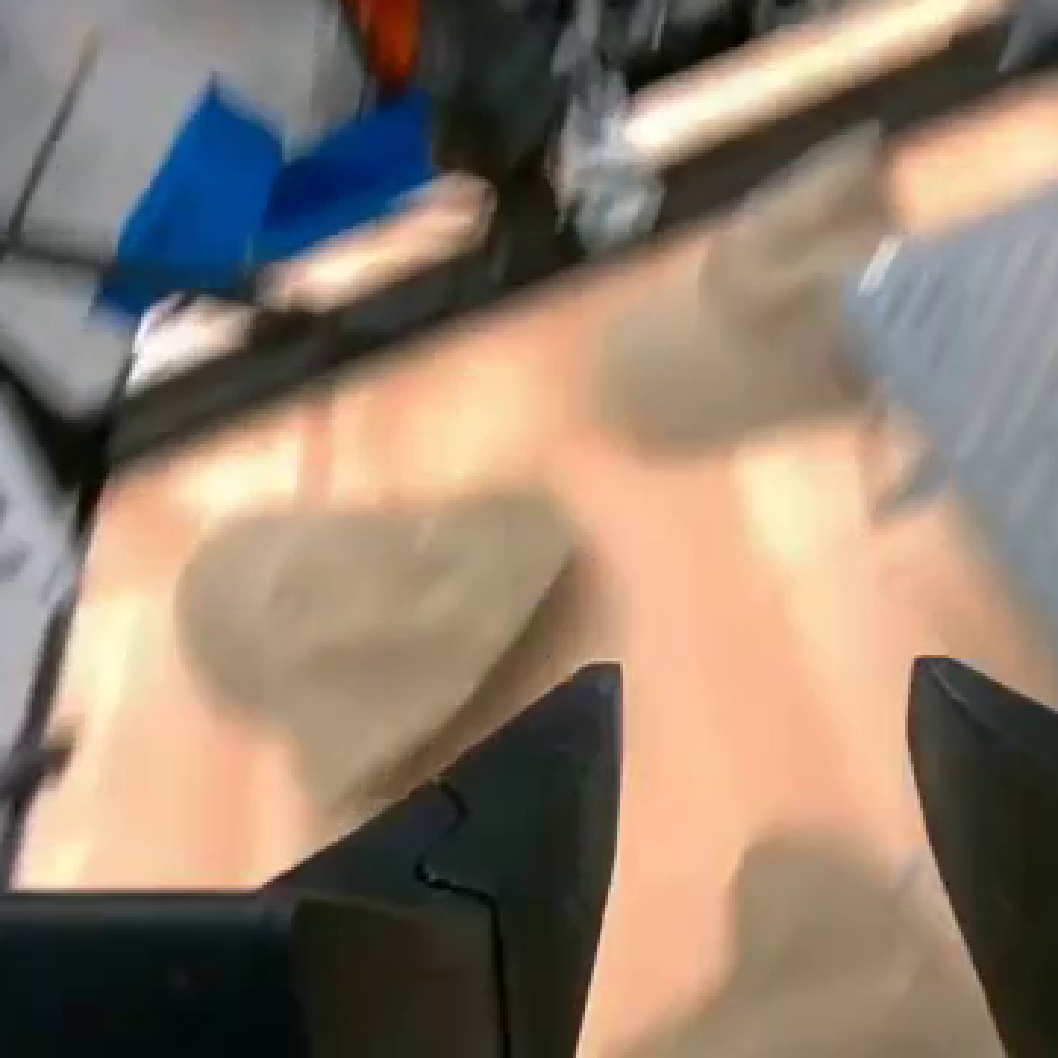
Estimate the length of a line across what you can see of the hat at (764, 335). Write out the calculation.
Physical span: about 19.3 cm
Edges: (648, 444), (893, 216)
Span in the image = sqrt((893 - 648)^2 + (444 - 216)^2) = 335 px
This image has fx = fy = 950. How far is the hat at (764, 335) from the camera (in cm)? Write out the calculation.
Depth = focal length * physical span / span in the image = 950 * 19.3 / 335 = 54.7 cm
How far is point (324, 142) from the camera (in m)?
2.465
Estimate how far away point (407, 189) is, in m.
2.475
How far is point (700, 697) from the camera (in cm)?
43.9
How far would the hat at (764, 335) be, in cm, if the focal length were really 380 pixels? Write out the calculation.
Depth = focal length * physical span / span in the image = 380 * 19.3 / 335 = 21.9 cm
